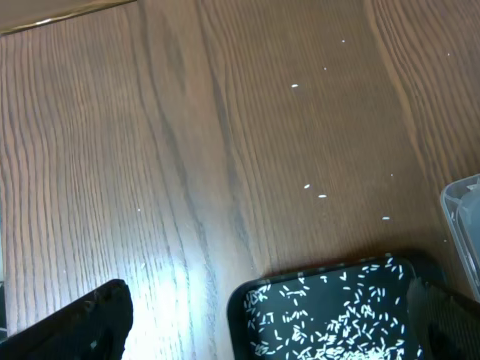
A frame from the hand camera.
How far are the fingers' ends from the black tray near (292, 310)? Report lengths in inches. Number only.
9.2
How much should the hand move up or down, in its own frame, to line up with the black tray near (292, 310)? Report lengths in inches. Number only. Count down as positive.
6.9
